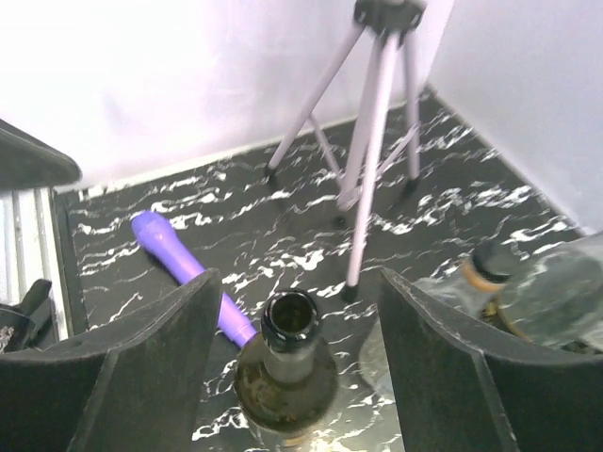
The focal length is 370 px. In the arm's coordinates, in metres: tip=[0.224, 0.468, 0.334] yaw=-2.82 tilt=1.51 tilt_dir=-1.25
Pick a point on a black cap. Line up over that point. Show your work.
Black cap: at (289, 317)
Where the gripper would land: (296, 306)
Offset right in the image ≈ -0.003 m
Offset up in the image ≈ -0.004 m
Image right, in the arm's axes = (cos(yaw), sin(yaw)) = (cos(-2.82), sin(-2.82)) = (-0.949, -0.316)
Image up, in the arm's axes = (-sin(yaw), cos(yaw)) = (0.316, -0.949)
Move = offset right × image right + offset up × image up = -0.003 × (-0.949, -0.316) + (-0.004) × (0.316, -0.949) = (0.002, 0.005) m
New position = tip + move = (0.224, 0.468) + (0.002, 0.005) = (0.226, 0.473) m
Length of the move = √(0.002² + 0.005²) = 0.005 m
Lined up to begin with (within 0.02 m)? 0.005 < 0.02, so yes
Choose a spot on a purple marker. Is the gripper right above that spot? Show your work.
Purple marker: at (154, 231)
Where the gripper would land: (296, 306)
Offset right in the image ≈ -0.179 m
Offset up in the image ≈ 0.213 m
Image right, in the arm's axes = (cos(yaw), sin(yaw)) = (cos(-2.82), sin(-2.82)) = (-0.949, -0.316)
Image up, in the arm's axes = (-sin(yaw), cos(yaw)) = (0.316, -0.949)
Move = offset right × image right + offset up × image up = -0.179 × (-0.949, -0.316) + 0.213 × (0.316, -0.949) = (0.237, -0.146) m
New position = tip + move = (0.224, 0.468) + (0.237, -0.146) = (0.461, 0.322) m
Length of the move = √(0.237² + (-0.146)²) = 0.278 m
Lined up (within 0.02 m)? 0.278 ≥ 0.02, so no
